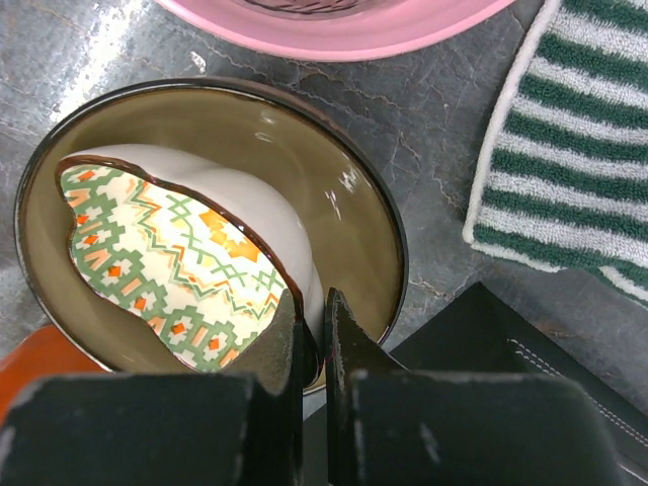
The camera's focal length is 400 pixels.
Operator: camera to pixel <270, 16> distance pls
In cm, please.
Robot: Close to 13.1 cm.
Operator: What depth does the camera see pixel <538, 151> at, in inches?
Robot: Around 6.3 in.
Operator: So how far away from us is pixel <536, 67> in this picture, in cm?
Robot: 15.7 cm or so.
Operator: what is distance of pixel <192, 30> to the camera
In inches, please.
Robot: Estimated at 6.0 in.
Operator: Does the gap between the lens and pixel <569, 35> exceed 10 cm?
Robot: yes
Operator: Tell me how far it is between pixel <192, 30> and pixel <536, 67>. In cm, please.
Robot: 13.7 cm or so.
